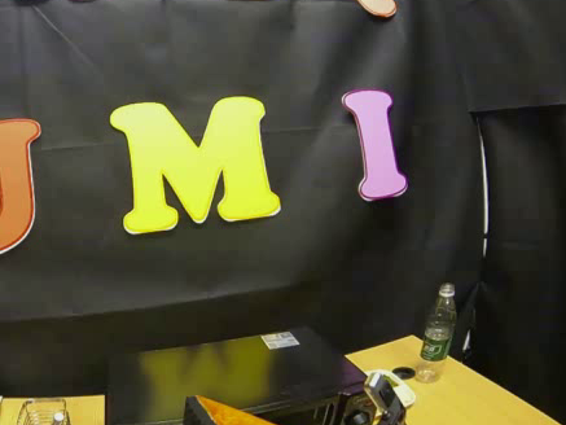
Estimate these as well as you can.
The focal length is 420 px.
More than 0.4 metres between the camera and the surface at 40,299? Reply YES or NO. Answer: YES
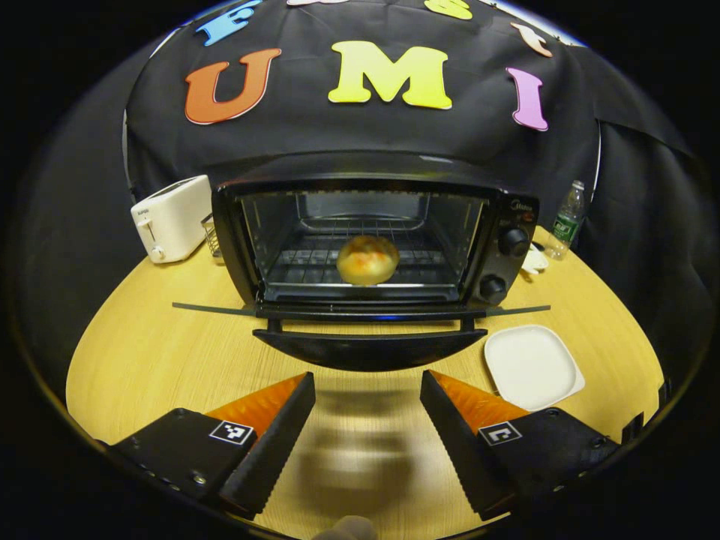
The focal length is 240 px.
More than 1 metre between the camera and the surface at 542,231? Reply YES or NO. Answer: NO
